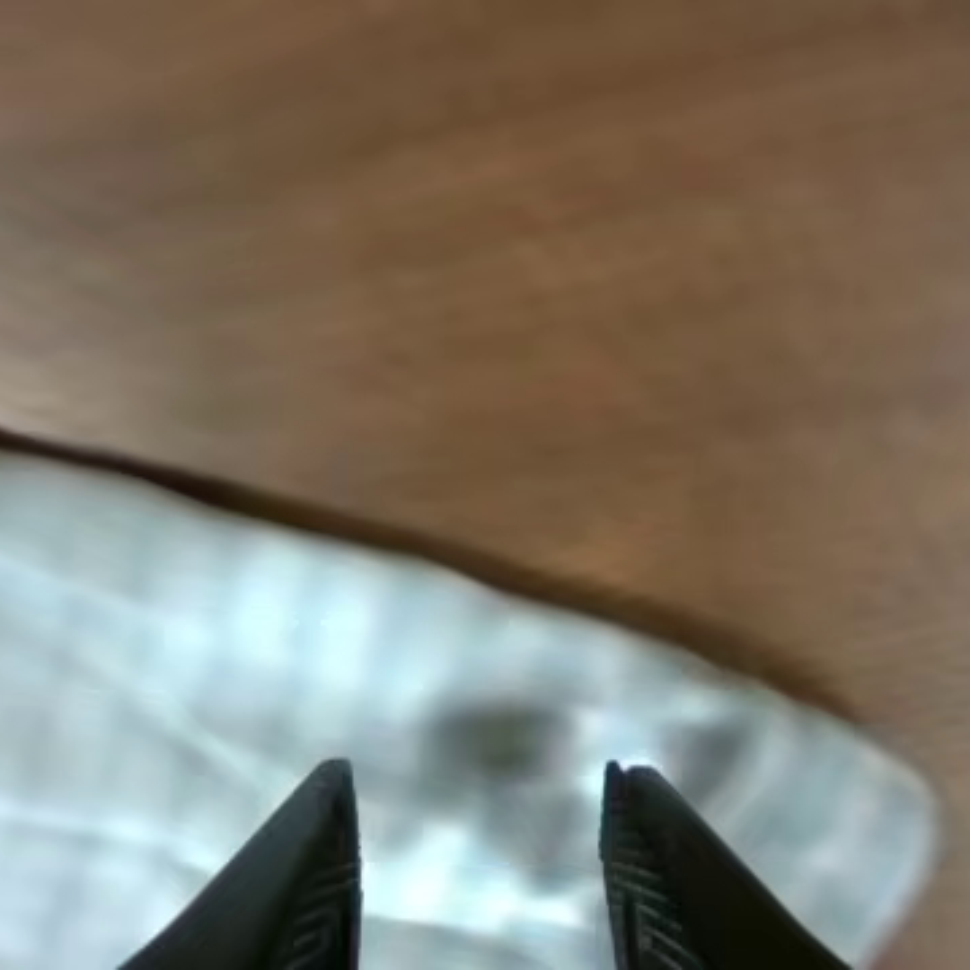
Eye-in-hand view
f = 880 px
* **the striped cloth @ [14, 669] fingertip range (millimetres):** 64
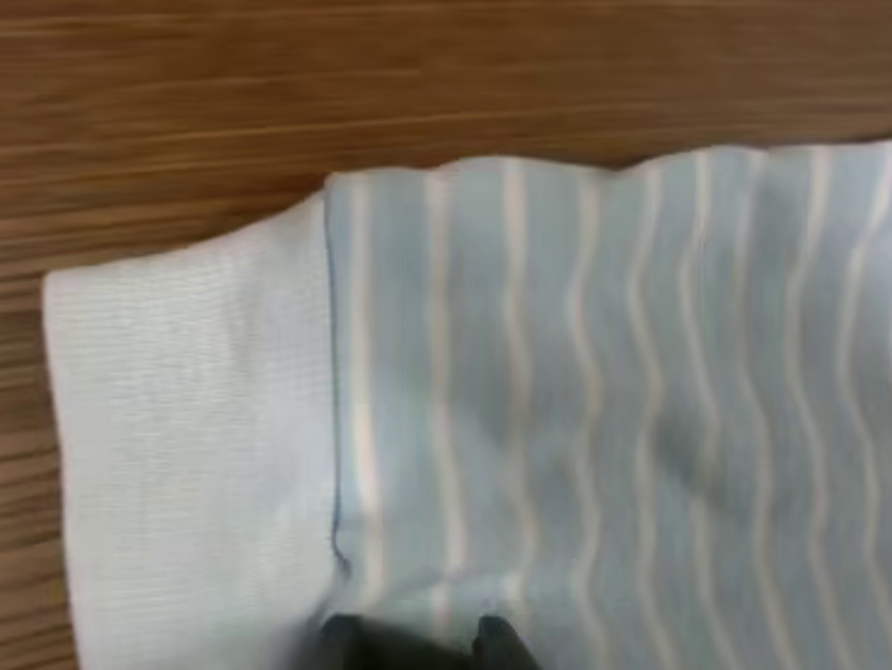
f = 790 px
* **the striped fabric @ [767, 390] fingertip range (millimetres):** 64
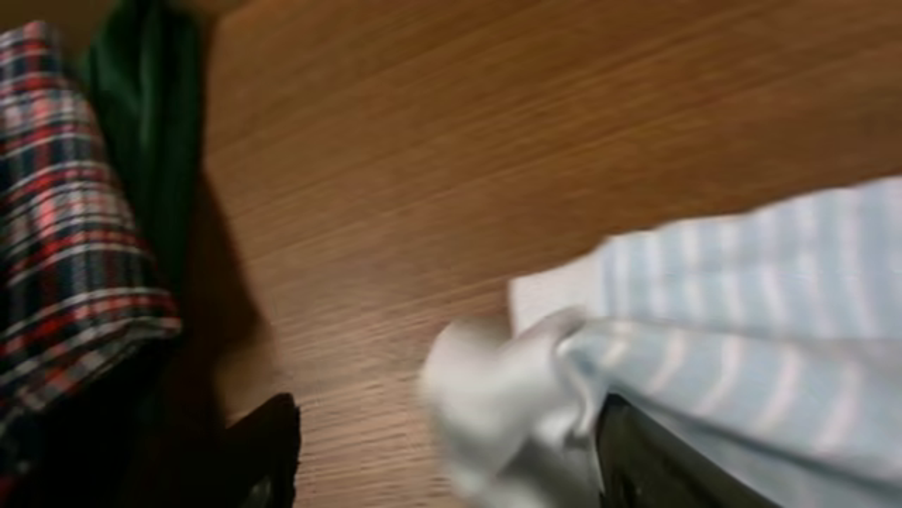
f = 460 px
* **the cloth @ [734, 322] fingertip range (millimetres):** 87
